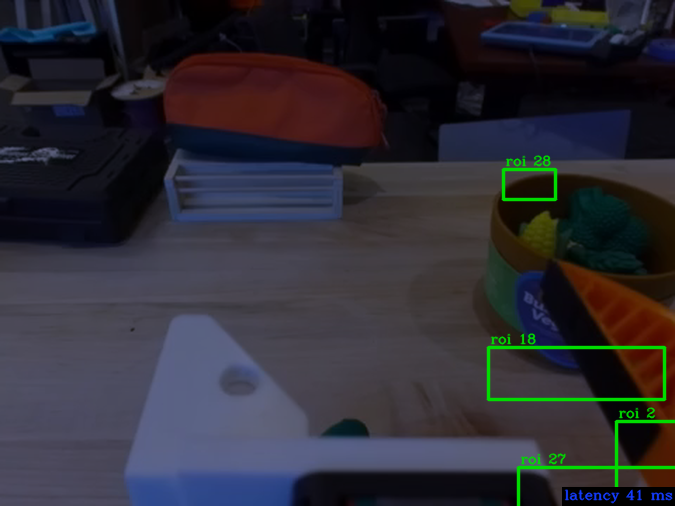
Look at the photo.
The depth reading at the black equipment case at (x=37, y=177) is forty-nine centimetres.
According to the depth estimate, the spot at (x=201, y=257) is fifty centimetres from the camera.
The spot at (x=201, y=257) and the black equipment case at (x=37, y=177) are eighteen centimetres apart.
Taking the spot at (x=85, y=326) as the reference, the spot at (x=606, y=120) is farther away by one hundred twenty-three centimetres.
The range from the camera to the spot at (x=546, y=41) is one hundred forty-four centimetres.
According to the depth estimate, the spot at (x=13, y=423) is thirty-four centimetres from the camera.
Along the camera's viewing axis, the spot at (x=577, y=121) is one hundred sixty-three centimetres out.
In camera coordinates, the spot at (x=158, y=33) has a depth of three hundred fifty-four centimetres.
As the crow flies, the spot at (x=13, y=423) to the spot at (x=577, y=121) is one hundred sixty-nine centimetres.
